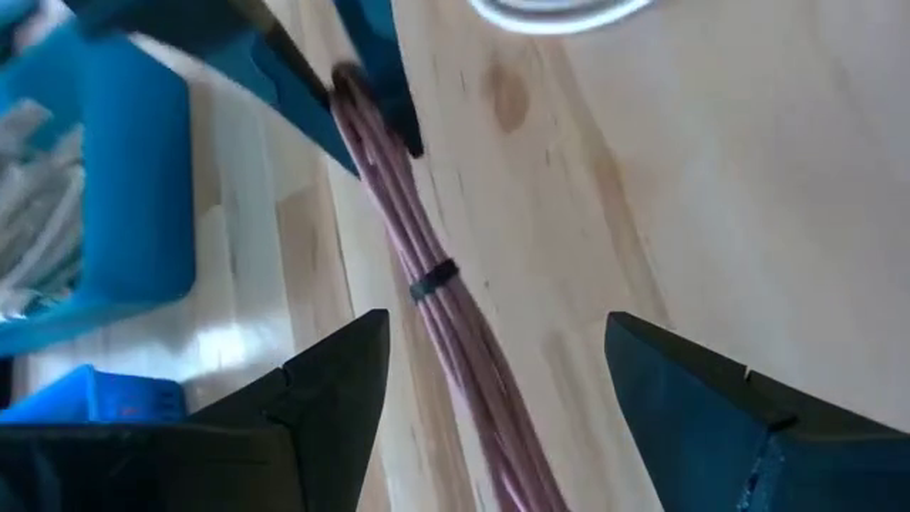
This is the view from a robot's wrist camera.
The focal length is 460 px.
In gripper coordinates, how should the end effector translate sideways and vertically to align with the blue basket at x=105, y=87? 21.9 cm left and 6.0 cm up
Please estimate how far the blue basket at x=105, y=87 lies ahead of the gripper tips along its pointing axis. approximately 19.1 cm
